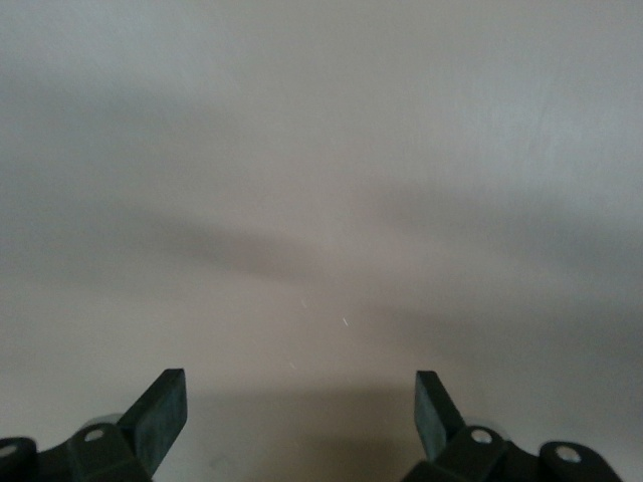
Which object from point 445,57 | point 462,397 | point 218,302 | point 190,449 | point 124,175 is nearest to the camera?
point 445,57

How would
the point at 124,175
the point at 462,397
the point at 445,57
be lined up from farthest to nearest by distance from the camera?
1. the point at 462,397
2. the point at 124,175
3. the point at 445,57

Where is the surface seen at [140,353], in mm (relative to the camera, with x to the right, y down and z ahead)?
(-152, 90, 319)

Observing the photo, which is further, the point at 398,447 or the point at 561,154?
the point at 398,447

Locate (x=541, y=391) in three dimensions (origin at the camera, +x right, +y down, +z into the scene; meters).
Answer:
(0.180, 0.121, 0.321)

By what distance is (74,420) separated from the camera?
0.341 m

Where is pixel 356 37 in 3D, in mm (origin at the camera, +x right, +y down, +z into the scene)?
(20, -132, 246)

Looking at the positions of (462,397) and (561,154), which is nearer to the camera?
(561,154)

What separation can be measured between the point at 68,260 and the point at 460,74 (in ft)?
1.027

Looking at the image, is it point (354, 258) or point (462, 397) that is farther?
point (462, 397)

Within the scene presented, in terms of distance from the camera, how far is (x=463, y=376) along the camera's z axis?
1.043ft

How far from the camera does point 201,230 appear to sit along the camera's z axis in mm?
287

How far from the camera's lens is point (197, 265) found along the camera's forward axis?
295mm

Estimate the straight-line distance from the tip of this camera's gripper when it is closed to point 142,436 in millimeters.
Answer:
65

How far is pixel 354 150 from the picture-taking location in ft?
0.876

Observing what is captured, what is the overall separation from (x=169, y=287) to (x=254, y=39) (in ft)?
0.619

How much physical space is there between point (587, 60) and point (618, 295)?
0.173 m

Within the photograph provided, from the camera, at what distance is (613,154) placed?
0.263 m

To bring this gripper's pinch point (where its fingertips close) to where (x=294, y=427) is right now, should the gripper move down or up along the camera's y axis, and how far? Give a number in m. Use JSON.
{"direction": "down", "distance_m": 0.096}

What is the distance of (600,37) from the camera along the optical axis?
0.243 m

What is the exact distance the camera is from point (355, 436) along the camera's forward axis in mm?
339

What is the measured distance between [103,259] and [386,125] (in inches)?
9.12

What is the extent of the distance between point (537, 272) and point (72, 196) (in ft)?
1.139

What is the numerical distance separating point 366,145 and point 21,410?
0.371m

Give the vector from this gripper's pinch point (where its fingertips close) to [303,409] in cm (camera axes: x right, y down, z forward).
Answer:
(-0.7, 7.8, 16.7)

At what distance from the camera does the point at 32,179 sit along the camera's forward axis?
0.278 m

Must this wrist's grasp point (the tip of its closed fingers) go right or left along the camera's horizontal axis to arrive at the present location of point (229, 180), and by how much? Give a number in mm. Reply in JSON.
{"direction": "left", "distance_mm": 57}
